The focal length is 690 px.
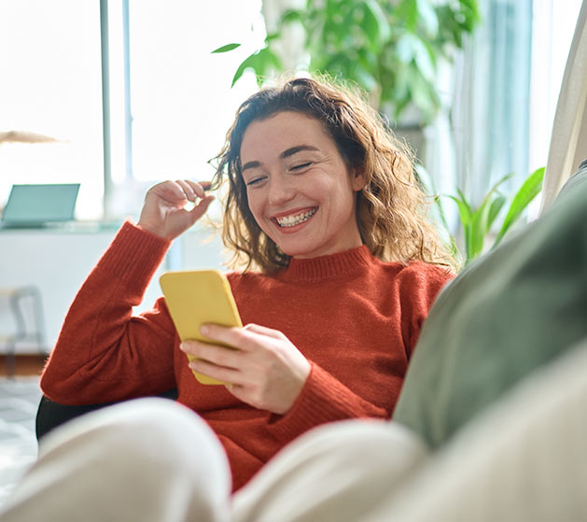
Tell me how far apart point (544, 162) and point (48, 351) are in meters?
3.21

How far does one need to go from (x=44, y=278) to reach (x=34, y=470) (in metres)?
3.99

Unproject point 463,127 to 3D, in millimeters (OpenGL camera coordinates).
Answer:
(756, 594, -3062)

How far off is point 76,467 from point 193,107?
14.4 ft

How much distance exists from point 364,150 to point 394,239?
0.19m

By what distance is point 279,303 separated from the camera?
49.9 inches

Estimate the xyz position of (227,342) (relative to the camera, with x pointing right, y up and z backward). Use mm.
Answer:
(-88, -108, -915)

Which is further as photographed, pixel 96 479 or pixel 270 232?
pixel 270 232

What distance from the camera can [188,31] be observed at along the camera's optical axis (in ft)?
15.4

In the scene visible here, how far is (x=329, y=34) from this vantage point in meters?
2.54

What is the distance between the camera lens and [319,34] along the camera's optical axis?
2.78 meters

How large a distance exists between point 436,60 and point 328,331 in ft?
6.17

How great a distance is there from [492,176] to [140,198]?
2.77 metres

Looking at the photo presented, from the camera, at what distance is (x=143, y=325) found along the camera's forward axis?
1331 mm

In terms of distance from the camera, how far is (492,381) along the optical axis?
0.62 meters

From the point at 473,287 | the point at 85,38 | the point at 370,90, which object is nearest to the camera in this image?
the point at 473,287

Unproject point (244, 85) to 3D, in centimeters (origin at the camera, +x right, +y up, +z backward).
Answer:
(-31, 110, -433)

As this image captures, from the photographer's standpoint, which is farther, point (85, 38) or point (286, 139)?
point (85, 38)

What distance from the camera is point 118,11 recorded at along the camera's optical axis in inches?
190

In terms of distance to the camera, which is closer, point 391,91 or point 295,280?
point 295,280

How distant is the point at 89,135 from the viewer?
15.9 feet

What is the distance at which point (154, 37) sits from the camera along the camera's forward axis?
4.76 m

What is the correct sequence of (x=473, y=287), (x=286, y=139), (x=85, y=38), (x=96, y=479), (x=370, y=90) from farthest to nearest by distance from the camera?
(x=85, y=38) > (x=370, y=90) > (x=286, y=139) > (x=473, y=287) > (x=96, y=479)
